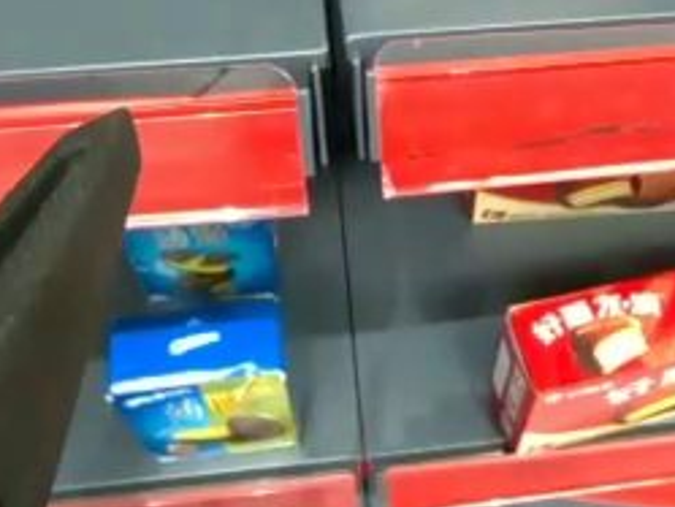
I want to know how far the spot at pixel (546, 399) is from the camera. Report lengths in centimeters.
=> 53.0 cm
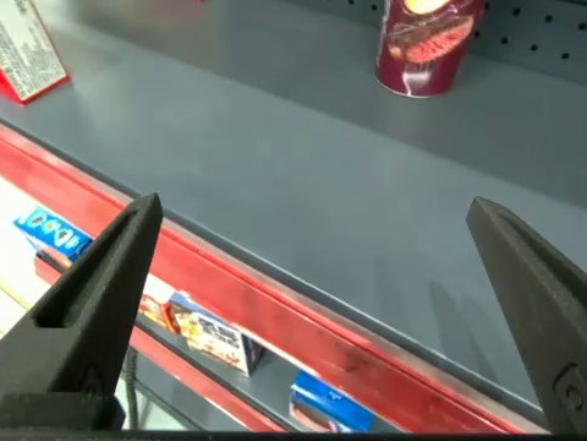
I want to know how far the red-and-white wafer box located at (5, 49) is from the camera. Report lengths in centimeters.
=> 29.6 cm
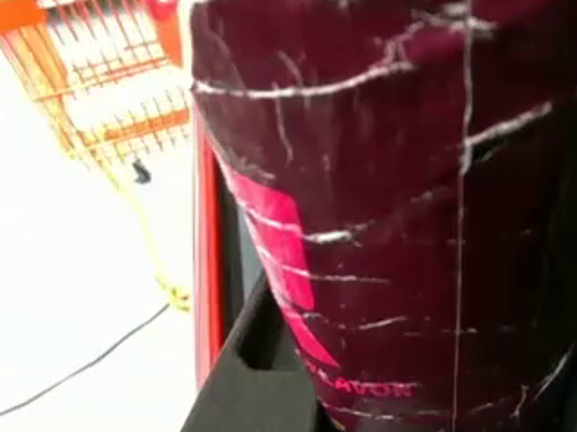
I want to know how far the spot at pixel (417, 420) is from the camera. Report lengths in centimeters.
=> 7.6 cm
